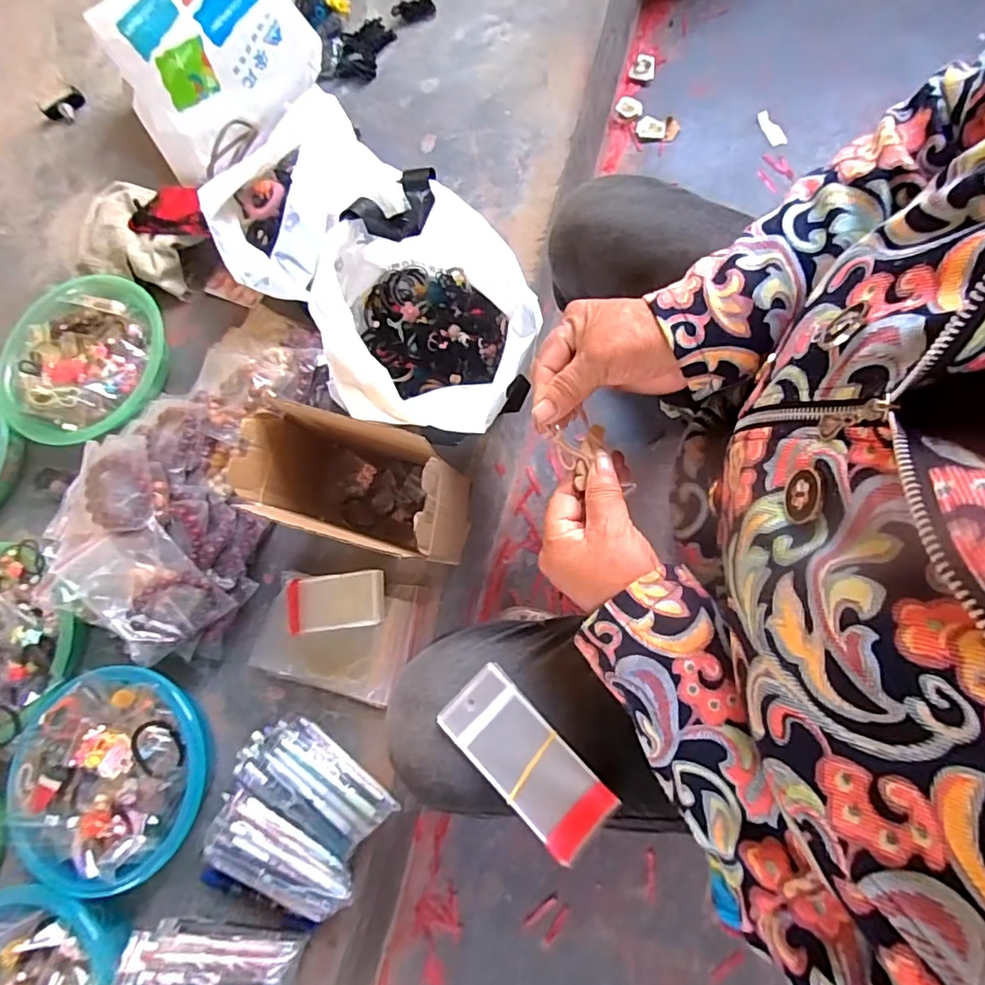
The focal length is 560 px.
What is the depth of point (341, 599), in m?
0.673
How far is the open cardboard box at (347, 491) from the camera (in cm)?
62.6
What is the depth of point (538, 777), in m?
0.357
